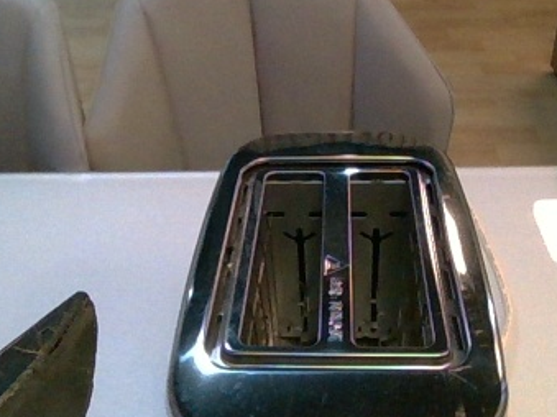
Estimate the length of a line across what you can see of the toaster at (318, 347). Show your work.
Real size ≈ 14.8 cm
Endpoints: (174, 347), (500, 347)
Size in pixels = 500 − 174 = 326 px
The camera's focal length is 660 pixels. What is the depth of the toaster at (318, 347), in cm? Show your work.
Distance from the camera = focal length × real size / size in pixels = 660 × 14.8 / 326 = 30.0 cm
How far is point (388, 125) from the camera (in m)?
0.92
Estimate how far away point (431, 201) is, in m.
0.39
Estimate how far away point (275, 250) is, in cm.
44.1
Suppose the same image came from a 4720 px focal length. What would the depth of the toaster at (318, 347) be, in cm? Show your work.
Distance from the camera = focal length × real size / size in pixels = 4720 × 14.8 / 326 = 214.3 cm
